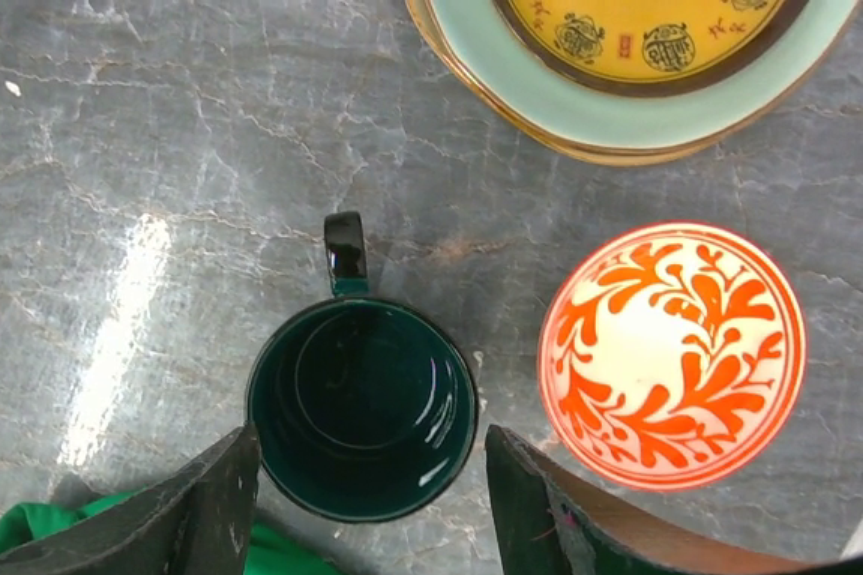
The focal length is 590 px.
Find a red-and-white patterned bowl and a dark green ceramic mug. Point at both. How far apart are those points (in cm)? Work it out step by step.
Red-and-white patterned bowl: at (674, 337), depth: about 28.8 cm
Dark green ceramic mug: at (360, 397), depth: about 29.9 cm
Offset across the image: about 15.8 cm
Depth offset = 29.9 - 28.8 = 1.1 cm
Total distance = sqrt(offset across the image^2 + depth offset^2) = sqrt(15.8^2 + 1.1^2) = 15.8 cm
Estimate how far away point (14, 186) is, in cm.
29.2
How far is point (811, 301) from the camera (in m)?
0.303
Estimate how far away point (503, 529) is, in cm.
13.1
